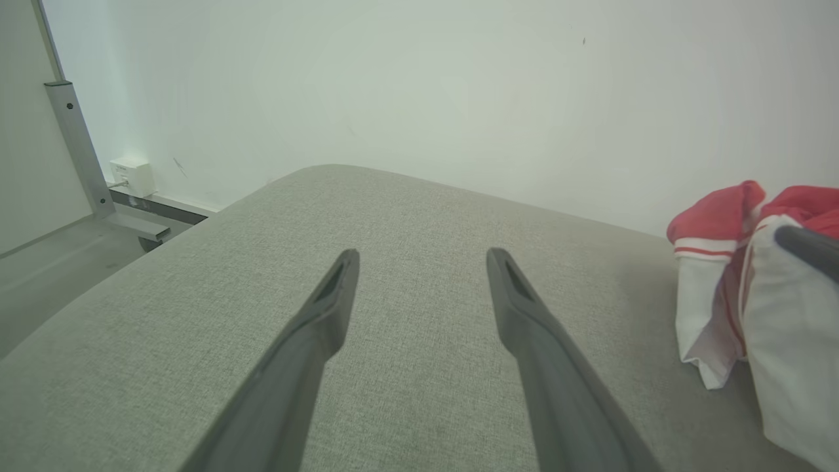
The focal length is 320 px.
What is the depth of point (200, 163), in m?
0.761
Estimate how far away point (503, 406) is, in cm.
20.7
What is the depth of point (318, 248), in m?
0.306
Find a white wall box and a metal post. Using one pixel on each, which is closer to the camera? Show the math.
White wall box: pixel (130, 176), depth ≈ 78.8 cm
Metal post: pixel (80, 151), depth ≈ 65.7 cm
Compare the depths: 65.7 < 78.8
Answer: metal post
